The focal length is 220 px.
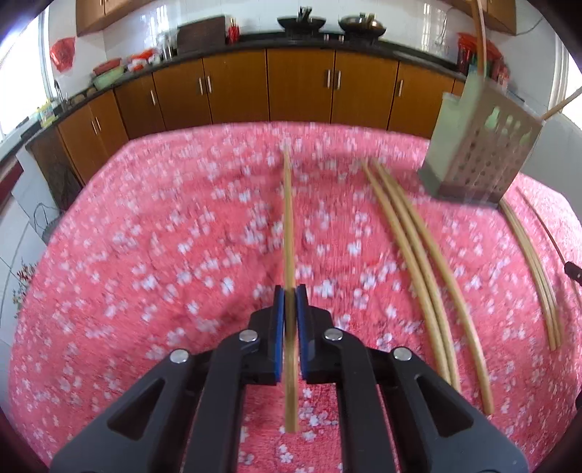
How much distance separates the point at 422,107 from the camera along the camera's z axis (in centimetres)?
105.0

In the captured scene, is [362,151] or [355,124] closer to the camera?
[362,151]

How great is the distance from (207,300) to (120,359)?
0.080 metres

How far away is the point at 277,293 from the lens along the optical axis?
110mm

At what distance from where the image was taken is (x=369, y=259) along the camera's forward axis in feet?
0.503

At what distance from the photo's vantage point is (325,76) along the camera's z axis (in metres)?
1.006

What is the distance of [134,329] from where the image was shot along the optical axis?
115 millimetres

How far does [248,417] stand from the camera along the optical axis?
3.47 inches

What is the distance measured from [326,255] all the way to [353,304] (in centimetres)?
4.0

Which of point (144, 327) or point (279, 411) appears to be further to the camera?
point (144, 327)

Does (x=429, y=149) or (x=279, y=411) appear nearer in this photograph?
(x=279, y=411)

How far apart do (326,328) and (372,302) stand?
61 millimetres

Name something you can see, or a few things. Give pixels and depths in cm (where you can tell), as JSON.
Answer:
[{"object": "bamboo chopstick", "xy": [287, 226], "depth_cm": 16.5}, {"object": "grey perforated utensil holder", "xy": [477, 153]}, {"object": "pink flowered cloth", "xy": [163, 237], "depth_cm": 16.6}]

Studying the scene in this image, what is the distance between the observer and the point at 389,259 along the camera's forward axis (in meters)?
0.154

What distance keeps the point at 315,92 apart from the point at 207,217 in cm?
124.7

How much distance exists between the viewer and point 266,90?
1096 millimetres

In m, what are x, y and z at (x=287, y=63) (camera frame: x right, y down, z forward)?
(-0.012, -0.959, 0.960)

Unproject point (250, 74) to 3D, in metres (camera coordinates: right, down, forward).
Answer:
(-0.223, -0.926, 1.014)
